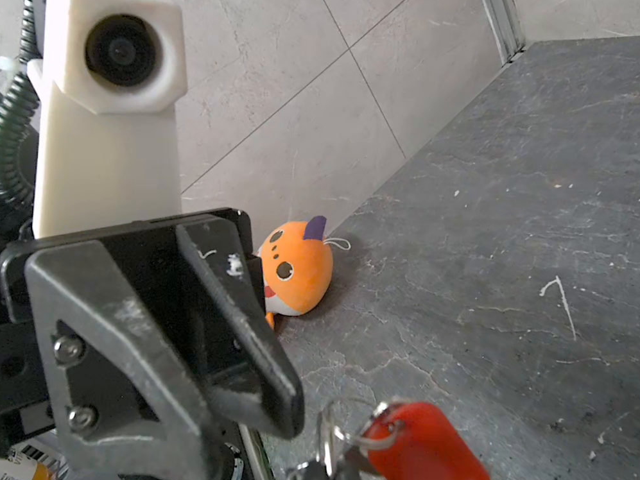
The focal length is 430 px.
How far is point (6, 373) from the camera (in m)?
0.135
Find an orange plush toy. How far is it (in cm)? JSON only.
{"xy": [295, 253], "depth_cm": 54.6}
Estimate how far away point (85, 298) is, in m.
0.122
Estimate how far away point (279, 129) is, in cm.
70.9
